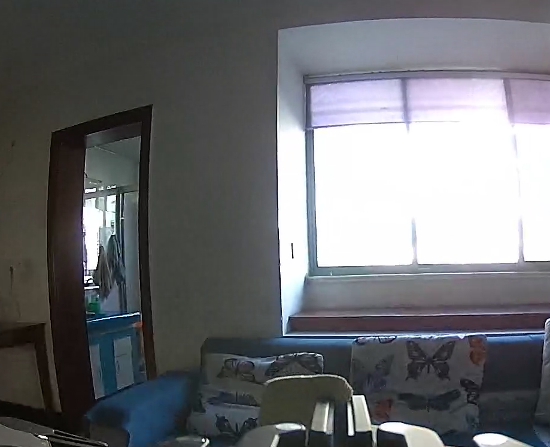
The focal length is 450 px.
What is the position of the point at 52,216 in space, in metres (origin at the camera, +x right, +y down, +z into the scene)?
(-1.534, -0.100, 2.787)

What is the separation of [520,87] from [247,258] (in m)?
2.17

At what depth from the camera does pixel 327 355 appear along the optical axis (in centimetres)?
199.5

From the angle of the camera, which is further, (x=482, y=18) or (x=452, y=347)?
(x=482, y=18)

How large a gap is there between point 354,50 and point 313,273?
1492 millimetres

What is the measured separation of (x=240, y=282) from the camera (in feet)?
7.67

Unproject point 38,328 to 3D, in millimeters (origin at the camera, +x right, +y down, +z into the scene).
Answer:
(-1679, 649, 2734)

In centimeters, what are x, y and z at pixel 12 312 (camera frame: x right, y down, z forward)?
(-198.8, 56.6, 286.3)

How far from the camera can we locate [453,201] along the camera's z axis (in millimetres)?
2756

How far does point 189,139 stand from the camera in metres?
2.51

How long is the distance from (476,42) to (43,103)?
300.5 cm

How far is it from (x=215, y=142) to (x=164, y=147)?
329mm

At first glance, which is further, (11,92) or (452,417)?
(11,92)

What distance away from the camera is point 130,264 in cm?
457.3

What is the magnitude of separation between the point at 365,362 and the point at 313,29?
1.87 m

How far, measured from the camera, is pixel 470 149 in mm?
2750

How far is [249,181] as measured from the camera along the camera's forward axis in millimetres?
2377

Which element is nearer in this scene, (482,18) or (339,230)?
(482,18)

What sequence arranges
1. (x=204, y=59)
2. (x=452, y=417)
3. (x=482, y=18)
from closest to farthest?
(x=452, y=417)
(x=482, y=18)
(x=204, y=59)

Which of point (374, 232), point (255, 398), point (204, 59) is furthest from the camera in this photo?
point (374, 232)

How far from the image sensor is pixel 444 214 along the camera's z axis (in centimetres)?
276.4

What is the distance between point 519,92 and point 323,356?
87.63 inches

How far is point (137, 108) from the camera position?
2655mm
